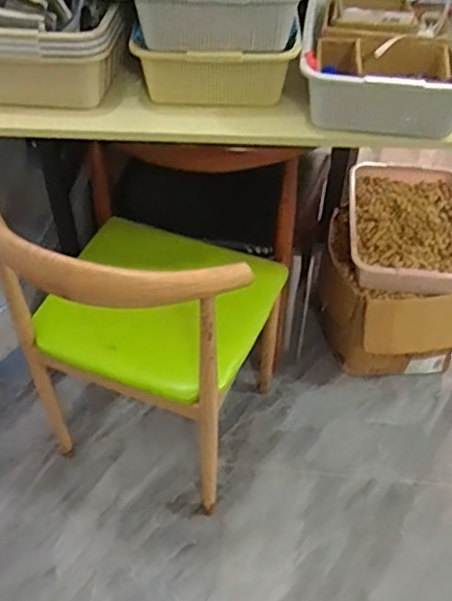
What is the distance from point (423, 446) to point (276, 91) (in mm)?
903

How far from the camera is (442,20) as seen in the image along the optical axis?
40.41 inches

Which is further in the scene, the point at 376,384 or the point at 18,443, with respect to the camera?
the point at 376,384

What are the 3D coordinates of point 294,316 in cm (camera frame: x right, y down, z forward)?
(20.6, 4.7, 183.0)

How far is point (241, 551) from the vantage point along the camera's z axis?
1.25 metres

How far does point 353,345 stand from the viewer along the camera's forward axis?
4.798 feet

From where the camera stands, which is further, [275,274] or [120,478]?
[120,478]

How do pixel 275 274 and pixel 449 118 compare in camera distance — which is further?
pixel 275 274

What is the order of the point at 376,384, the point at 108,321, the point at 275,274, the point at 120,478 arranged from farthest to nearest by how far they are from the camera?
the point at 376,384
the point at 120,478
the point at 275,274
the point at 108,321

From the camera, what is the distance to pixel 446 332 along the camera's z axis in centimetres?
139.0

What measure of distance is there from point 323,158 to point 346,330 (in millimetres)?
438

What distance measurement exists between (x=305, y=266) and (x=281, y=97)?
0.83 metres

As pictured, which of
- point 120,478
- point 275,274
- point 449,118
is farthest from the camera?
point 120,478

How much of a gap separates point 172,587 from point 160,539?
95mm

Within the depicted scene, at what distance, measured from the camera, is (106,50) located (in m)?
0.91

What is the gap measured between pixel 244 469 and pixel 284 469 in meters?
0.09

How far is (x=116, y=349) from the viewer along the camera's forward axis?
3.457 ft

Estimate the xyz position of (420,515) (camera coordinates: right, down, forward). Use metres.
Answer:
(0.412, 0.454, 1.318)

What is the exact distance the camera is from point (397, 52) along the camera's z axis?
3.108ft

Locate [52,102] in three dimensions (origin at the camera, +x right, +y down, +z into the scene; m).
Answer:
(-0.281, -0.321, 0.960)

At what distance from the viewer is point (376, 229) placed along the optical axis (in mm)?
1370

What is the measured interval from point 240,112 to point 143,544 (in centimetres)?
86.9

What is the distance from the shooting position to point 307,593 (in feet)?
3.94
